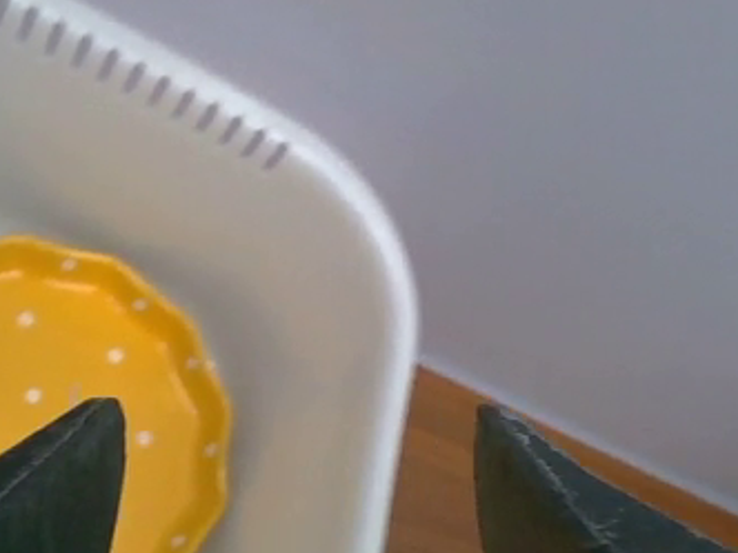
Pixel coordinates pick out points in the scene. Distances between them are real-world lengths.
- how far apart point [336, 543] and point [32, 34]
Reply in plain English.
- distance from point [336, 543] to point [32, 34] is roughly 241 millimeters
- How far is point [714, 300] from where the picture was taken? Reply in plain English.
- Point [714, 300] sits 476 millimeters from the camera.
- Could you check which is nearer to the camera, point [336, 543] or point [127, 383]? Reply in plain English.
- Looking at point [336, 543] and point [127, 383], what sits nearer the lens is point [336, 543].
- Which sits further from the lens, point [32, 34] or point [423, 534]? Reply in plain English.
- Comparing how far point [423, 534] and point [32, 34] are from the camera, the farther is point [423, 534].
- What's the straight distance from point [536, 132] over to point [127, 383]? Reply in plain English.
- Measured in 3D, the distance from point [536, 132] to point [127, 383] is 238 millimeters.
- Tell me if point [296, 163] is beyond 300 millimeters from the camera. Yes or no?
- yes
